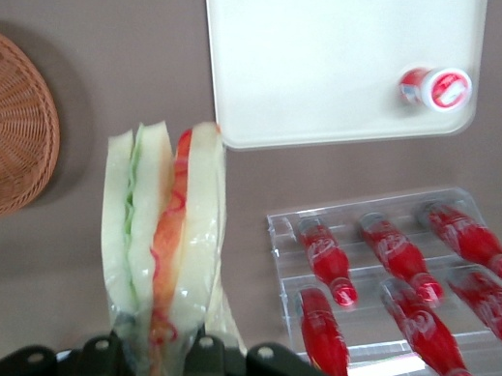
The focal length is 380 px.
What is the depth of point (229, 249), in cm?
63.3
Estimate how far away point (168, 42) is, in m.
0.54
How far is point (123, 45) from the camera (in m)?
0.55
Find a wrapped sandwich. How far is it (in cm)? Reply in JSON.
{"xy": [162, 238], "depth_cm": 13.8}
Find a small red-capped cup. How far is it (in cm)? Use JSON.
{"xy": [434, 88], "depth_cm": 47.4}
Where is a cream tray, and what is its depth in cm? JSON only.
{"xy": [325, 35], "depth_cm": 53.0}
